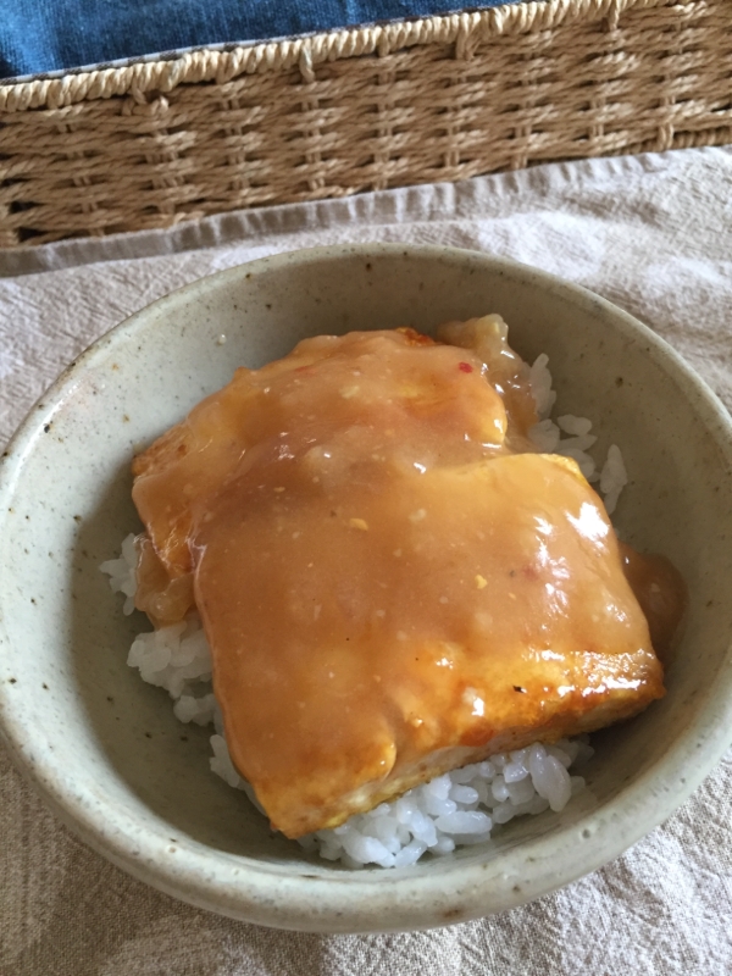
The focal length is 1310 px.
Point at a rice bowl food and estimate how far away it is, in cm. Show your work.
Location: (189, 652)
Edges: (321, 339), (433, 852)
Apparent size = √((433 - 321)² + (852 - 339)²) = 525 px
Real size ≈ 9.8 cm
Depth = focal length × real size / apparent size = 1310 × 9.8 / 525 = 24.5 cm
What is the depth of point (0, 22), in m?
0.312
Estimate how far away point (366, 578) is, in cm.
22.6
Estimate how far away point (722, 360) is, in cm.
32.1
